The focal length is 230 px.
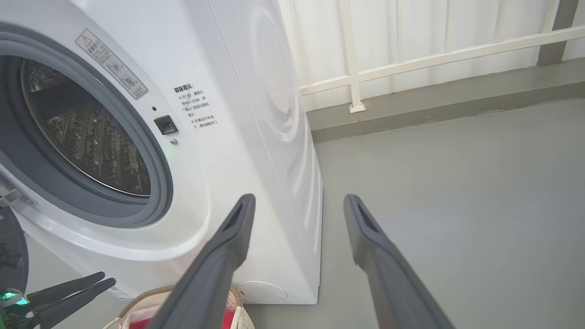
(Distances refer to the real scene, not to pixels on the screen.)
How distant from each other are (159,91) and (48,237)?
1.568 ft

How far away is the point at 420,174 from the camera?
26.82 inches

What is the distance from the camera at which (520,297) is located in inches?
14.36

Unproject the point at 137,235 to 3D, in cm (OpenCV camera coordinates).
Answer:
(-28.9, 12.9, 40.3)

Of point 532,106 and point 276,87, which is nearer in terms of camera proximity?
point 276,87

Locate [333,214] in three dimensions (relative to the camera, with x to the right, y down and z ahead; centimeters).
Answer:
(11.4, 14.2, 63.2)

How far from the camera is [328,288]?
0.47m

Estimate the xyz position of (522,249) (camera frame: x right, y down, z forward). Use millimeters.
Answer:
(458, 169, 426)

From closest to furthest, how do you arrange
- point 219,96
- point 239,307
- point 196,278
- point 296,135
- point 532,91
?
point 196,278
point 219,96
point 239,307
point 296,135
point 532,91

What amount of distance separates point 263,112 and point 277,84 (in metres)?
0.10

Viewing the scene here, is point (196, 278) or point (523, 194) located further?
point (523, 194)

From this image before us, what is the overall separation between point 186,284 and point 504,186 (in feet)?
2.52

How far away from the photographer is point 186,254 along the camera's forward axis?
1.258 feet

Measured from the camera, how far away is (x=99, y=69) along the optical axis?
22.6cm

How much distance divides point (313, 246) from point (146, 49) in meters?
0.43

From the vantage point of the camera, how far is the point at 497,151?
67.3 centimetres

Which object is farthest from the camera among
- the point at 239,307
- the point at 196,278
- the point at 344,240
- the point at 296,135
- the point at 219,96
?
the point at 344,240

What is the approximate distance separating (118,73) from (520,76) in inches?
50.00

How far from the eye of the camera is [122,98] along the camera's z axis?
0.804 feet

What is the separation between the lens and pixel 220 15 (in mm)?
217

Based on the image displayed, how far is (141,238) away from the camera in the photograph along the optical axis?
1.332ft

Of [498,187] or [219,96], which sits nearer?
[219,96]

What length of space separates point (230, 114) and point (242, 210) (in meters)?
0.16
